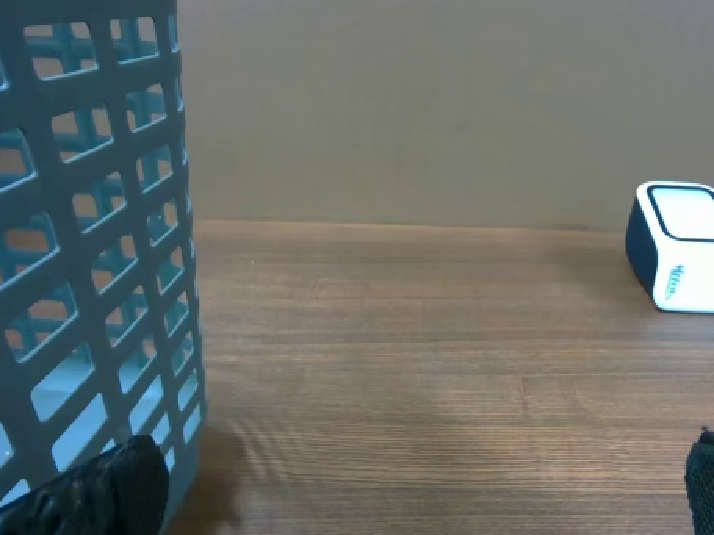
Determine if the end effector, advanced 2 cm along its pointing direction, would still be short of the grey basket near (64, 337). Yes
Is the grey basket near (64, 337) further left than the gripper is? Yes
